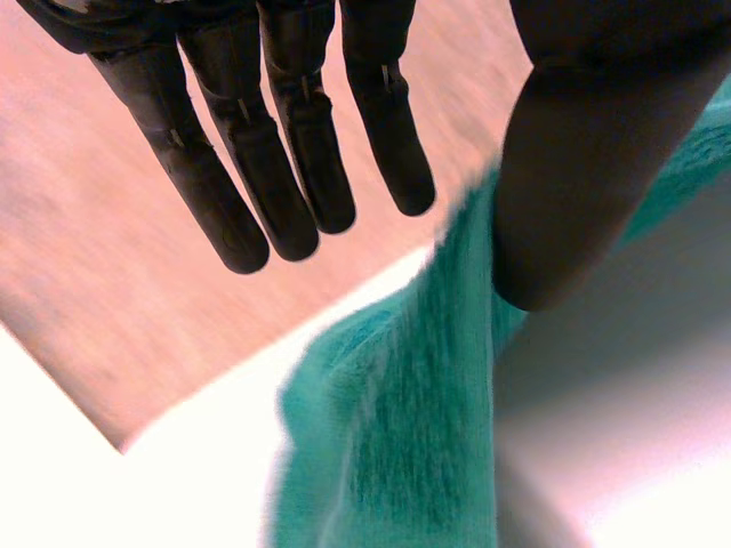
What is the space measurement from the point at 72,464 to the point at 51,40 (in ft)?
1.46

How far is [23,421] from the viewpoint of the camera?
0.44 meters

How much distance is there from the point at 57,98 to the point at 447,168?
45.4cm

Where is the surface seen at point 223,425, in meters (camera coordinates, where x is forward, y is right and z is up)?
(0.440, -0.141, -0.145)

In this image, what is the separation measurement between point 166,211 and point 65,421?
257 mm

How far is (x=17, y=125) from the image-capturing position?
0.47 meters

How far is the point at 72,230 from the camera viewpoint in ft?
1.64

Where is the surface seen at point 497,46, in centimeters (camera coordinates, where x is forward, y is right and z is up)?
(57.7, 16.9, 30.0)

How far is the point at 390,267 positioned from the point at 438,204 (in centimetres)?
10.5

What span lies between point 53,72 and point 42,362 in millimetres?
322

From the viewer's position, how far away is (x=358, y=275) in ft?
1.93

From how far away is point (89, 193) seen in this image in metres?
0.50

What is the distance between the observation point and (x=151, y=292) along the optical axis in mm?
532

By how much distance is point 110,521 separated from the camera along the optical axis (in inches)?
15.86

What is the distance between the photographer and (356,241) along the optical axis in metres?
0.58

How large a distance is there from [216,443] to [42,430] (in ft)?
0.64

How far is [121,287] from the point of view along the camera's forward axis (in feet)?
1.72

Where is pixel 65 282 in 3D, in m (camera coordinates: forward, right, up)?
(0.508, -0.344, -0.005)
